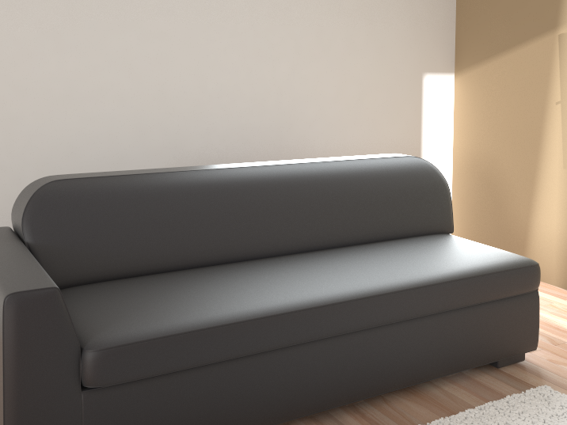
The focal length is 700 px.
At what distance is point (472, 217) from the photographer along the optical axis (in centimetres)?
483

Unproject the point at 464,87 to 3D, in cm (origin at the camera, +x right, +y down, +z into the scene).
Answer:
(126, -86, 474)

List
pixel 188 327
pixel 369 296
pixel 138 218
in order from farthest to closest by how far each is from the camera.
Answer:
pixel 138 218, pixel 369 296, pixel 188 327

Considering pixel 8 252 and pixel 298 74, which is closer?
pixel 8 252

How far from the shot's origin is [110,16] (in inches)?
141

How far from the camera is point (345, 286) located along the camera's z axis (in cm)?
268

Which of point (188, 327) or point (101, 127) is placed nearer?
point (188, 327)

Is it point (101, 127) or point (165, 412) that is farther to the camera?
point (101, 127)

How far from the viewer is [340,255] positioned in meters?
3.10

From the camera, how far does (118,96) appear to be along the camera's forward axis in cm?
368

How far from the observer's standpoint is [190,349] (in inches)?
90.5

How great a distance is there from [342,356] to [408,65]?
254 centimetres

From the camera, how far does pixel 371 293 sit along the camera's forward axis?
2.65 m

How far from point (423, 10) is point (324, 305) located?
2.77 m

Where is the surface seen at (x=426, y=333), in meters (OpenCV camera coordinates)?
(0.56, 0.47, 2.84)

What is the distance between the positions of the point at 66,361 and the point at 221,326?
484 millimetres

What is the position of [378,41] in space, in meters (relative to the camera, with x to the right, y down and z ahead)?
(0.62, -1.11, 4.44)

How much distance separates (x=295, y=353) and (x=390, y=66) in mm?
2539

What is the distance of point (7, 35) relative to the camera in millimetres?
3356

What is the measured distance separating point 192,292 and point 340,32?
2.31 metres

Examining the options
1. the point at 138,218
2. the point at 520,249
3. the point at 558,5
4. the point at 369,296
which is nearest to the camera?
the point at 369,296

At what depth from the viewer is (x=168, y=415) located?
2334 mm

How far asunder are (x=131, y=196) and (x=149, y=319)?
68 cm
